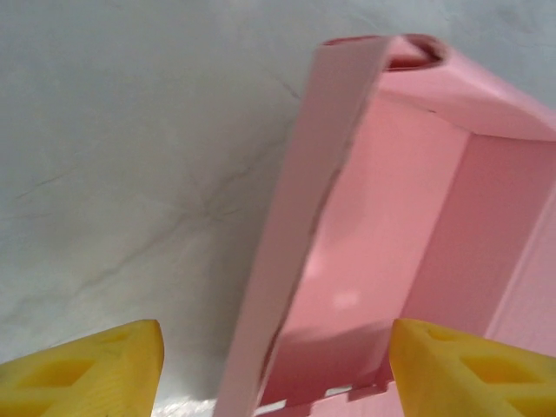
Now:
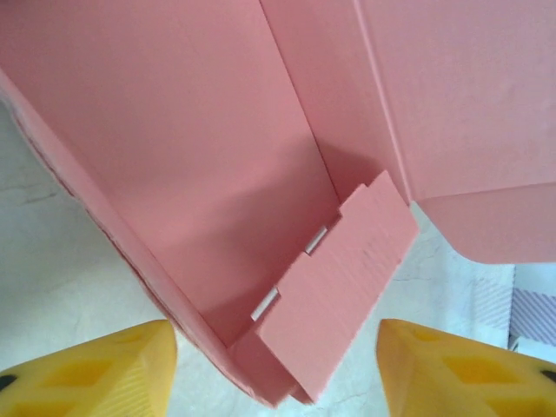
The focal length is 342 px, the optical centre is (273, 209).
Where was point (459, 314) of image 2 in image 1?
out of view
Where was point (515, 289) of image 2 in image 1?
out of view
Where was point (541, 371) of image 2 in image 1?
on the gripper
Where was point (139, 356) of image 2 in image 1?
on the gripper
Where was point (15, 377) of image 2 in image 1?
on the gripper
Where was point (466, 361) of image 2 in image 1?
on the gripper
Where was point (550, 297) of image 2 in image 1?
out of view
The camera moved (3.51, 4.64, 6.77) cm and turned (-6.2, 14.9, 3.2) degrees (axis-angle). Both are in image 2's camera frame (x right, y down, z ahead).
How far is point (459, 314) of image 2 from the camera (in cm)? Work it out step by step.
Same point in image 1: out of view, so can't triangulate
Estimated depth ≈ 37.3 cm
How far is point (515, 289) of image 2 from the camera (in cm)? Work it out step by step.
Same point in image 1: out of view, so can't triangulate
Estimated depth ≈ 58.1 cm
